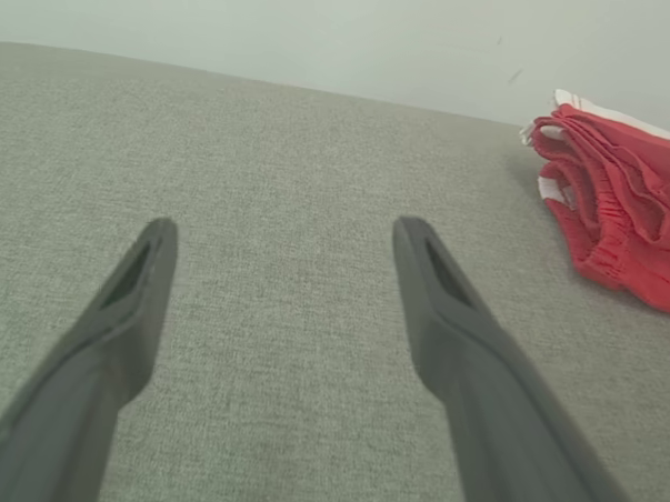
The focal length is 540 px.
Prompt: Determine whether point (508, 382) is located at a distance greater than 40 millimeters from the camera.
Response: yes

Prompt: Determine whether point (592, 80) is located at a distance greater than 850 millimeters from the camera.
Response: no

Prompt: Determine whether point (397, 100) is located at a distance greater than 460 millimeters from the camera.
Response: yes

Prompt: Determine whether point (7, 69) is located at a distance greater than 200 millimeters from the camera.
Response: yes

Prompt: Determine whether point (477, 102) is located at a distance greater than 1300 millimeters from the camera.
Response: no

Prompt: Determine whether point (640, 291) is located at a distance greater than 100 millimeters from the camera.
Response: yes

